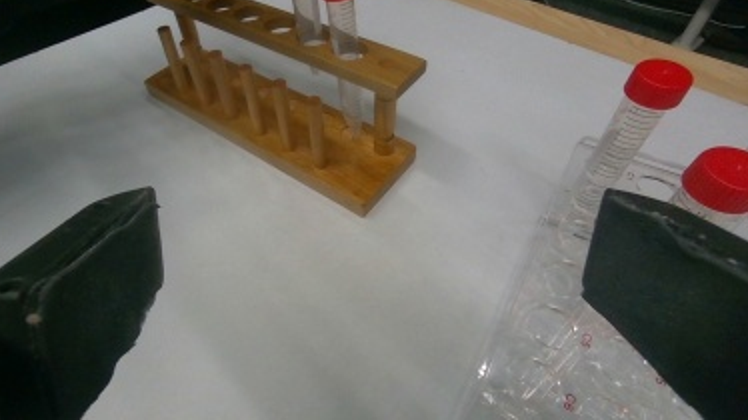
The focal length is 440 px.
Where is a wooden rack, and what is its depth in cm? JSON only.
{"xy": [215, 103], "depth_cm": 35.9}
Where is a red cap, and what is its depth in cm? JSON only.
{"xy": [659, 83], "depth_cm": 17.1}
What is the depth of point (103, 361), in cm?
6.6
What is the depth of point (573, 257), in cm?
18.5
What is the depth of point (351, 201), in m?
0.287
